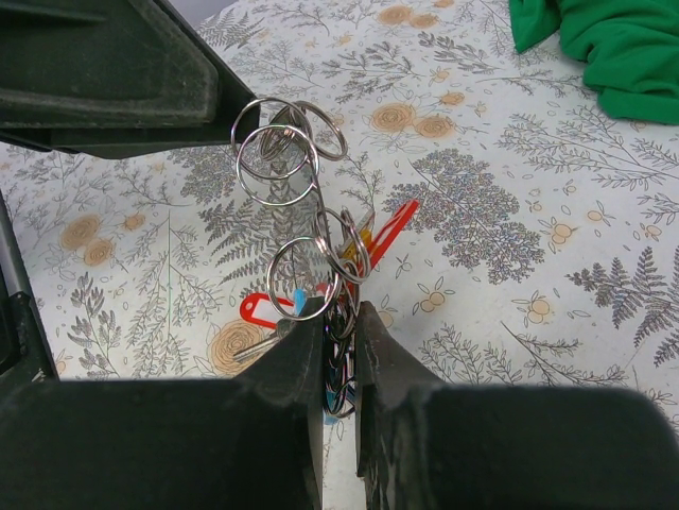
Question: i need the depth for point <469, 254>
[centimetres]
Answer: 27.5 centimetres.

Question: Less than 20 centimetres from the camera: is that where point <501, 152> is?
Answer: No.

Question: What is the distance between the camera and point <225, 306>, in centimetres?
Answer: 29.4 centimetres.

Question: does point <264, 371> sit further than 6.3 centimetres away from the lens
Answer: Yes.

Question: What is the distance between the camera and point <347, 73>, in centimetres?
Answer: 42.3 centimetres.

